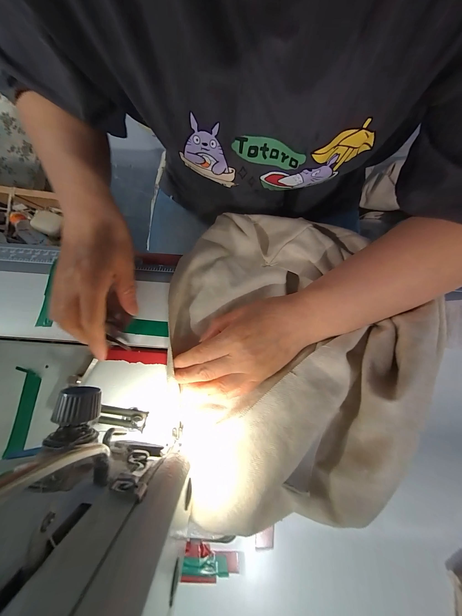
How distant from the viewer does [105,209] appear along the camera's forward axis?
0.675ft

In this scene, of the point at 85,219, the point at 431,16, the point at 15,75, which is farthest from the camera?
the point at 15,75

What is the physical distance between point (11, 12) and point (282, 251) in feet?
0.943

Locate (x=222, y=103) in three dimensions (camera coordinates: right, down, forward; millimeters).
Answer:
(-7, -167, 181)

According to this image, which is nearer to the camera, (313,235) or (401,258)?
(401,258)

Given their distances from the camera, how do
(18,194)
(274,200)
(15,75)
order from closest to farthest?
(15,75), (274,200), (18,194)

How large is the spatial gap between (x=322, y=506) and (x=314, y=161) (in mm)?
303

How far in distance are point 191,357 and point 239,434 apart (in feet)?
0.296

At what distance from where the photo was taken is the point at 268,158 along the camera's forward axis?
0.707ft

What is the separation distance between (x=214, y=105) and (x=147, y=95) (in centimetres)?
6.3

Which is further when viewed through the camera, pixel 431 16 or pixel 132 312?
pixel 132 312

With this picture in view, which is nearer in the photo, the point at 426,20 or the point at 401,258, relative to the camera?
the point at 426,20

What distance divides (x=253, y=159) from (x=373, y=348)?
0.216 m

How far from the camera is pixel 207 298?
0.245 metres

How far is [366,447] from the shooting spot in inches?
7.11

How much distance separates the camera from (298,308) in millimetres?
211

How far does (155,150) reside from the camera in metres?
1.110

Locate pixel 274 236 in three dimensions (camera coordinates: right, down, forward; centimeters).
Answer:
(5.5, -9.0, 28.0)

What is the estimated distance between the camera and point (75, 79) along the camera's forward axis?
0.660 ft

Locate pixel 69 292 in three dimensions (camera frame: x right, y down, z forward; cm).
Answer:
(-14.4, -1.4, 19.8)

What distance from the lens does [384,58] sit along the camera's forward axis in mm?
139

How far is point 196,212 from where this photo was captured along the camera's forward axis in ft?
1.351

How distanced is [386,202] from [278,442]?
0.581 metres
